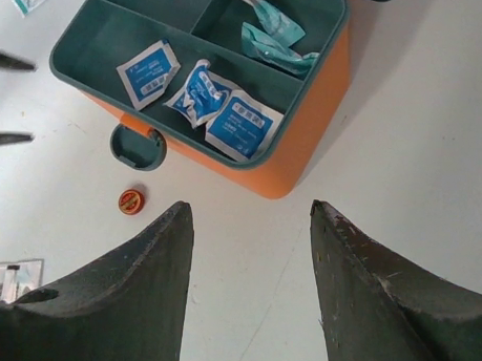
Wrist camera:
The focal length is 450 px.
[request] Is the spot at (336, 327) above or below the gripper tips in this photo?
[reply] below
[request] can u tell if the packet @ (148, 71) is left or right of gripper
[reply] left
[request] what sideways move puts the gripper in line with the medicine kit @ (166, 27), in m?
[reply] 0.070 to the left
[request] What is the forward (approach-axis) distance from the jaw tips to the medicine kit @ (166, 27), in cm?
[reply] 23.3
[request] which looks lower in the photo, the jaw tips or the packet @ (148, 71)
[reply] the jaw tips
